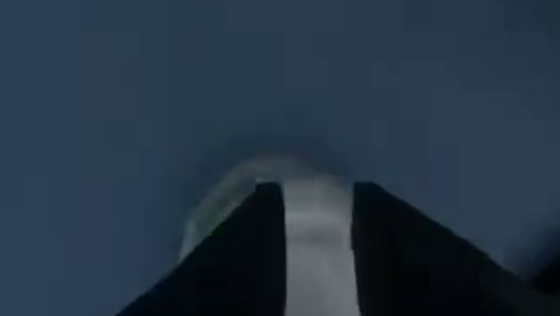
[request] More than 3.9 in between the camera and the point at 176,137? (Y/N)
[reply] Y
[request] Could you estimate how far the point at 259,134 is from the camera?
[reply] 251 mm
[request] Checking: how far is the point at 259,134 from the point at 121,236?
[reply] 71 mm
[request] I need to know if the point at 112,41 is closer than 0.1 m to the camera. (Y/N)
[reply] N
